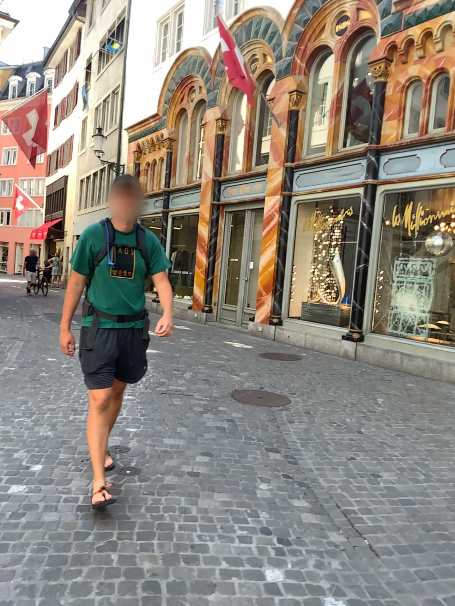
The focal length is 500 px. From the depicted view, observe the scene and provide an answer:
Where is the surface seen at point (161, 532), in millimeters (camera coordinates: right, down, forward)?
(-344, 1183, 2580)

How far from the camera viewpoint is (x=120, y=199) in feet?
9.52

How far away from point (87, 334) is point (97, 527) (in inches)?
42.3

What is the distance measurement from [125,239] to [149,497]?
1536mm

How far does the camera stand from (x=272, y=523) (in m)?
2.82

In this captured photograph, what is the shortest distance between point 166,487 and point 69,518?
0.65m

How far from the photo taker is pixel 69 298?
3.11 m

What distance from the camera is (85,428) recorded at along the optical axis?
3691 millimetres

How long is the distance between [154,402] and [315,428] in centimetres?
158

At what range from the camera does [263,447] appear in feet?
13.3

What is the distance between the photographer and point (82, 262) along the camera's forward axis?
119 inches

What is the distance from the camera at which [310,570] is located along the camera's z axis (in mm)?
2412

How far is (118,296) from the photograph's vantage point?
10.1 feet

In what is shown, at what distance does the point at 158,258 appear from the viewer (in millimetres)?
3178

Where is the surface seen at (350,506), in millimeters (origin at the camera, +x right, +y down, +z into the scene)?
(761, 1279, 3143)

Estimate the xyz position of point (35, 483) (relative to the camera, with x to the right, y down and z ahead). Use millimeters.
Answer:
(-1163, 1097, 3045)

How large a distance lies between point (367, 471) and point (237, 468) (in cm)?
99
